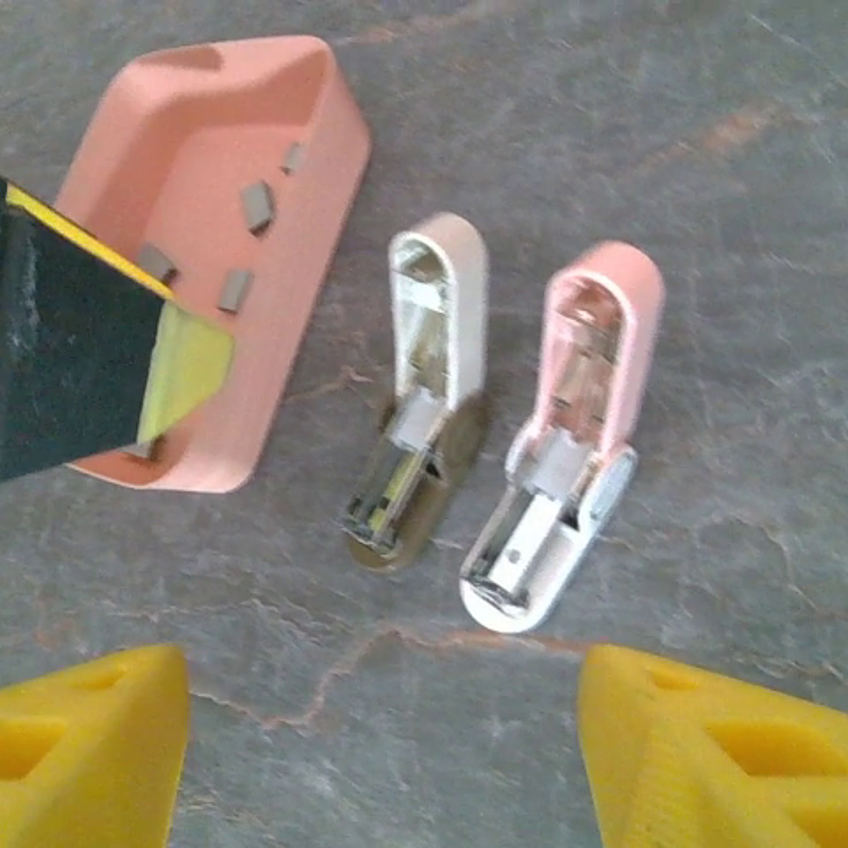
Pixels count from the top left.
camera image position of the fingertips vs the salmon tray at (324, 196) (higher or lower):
lower
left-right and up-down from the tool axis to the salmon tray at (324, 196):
left 0.022m and up 0.033m
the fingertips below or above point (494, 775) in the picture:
above
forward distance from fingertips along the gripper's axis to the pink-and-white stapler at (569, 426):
0.104m
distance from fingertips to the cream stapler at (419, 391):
0.134m
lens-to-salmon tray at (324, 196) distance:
0.265m
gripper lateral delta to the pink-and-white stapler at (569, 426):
right 0.052m
